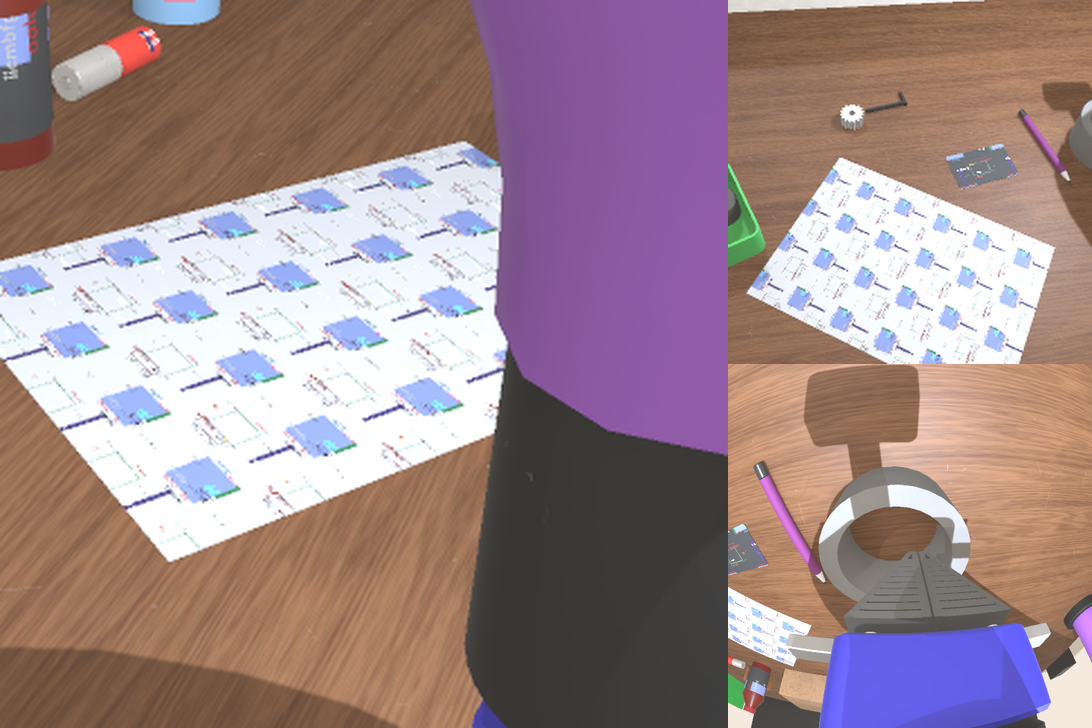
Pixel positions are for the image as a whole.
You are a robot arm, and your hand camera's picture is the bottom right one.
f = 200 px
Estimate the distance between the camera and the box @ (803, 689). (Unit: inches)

12.6 inches.

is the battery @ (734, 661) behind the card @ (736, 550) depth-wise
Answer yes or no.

Yes.

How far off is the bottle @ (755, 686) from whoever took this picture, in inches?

11.5 inches.

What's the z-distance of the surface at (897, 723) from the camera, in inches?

1.1 inches.

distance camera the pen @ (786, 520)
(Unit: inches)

5.8 inches.

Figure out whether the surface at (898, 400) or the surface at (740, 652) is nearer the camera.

The surface at (898, 400).

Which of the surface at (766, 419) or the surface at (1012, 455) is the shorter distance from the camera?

The surface at (766, 419).

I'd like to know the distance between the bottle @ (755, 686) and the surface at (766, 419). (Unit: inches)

20.5 inches.

